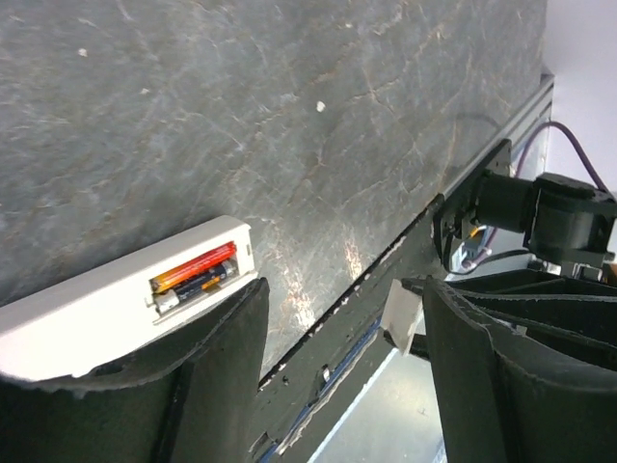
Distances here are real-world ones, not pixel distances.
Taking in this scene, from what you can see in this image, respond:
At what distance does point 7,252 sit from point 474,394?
169 mm

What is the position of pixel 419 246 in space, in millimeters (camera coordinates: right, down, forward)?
(115, 15, 418)

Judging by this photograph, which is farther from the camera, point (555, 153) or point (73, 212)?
point (555, 153)

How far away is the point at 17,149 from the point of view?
0.158 m

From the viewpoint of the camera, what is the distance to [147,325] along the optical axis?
191 millimetres

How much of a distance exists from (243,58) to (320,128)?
7.2cm

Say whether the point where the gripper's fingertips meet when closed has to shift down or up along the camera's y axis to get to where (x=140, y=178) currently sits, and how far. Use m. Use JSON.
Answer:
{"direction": "up", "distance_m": 0.043}

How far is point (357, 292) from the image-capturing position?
35.2 cm

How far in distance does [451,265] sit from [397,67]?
0.256m

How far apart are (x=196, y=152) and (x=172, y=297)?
7.0 cm

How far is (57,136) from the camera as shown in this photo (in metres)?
0.166

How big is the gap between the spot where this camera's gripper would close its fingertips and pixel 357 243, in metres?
0.188

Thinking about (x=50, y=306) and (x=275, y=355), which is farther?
(x=275, y=355)

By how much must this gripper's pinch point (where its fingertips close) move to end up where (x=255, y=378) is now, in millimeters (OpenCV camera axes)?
(-29, 24, -24)

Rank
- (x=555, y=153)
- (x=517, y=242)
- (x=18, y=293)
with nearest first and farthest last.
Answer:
(x=18, y=293) < (x=517, y=242) < (x=555, y=153)

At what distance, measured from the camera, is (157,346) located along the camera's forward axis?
0.089 m

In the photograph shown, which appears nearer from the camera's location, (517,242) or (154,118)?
(154,118)

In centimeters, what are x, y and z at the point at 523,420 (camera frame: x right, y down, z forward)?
(3.3, 2.9, 6.0)

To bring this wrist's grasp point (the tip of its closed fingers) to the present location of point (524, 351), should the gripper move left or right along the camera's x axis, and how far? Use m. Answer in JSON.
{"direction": "right", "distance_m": 0.029}

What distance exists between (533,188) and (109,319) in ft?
1.366

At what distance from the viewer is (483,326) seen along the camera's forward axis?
0.304ft

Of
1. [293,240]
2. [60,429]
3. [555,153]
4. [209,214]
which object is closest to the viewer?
[60,429]

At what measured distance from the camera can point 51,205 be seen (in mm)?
171

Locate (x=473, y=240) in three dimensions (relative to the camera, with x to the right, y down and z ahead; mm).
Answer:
(213, 12, 516)

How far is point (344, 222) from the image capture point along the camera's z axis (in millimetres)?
315

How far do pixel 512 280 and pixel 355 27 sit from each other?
18.6 cm

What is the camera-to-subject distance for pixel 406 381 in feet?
1.579
